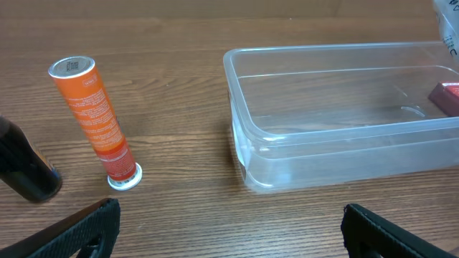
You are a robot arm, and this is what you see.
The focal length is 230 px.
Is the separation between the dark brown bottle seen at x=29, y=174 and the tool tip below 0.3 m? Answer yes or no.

Yes

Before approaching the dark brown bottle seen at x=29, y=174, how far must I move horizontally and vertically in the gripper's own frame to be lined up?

Left by 0.175 m, down by 0.051 m

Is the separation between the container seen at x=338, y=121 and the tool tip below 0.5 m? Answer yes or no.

Yes

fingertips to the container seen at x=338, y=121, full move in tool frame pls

Right by 0.151 m, down by 0.060 m, forward by 0.226 m

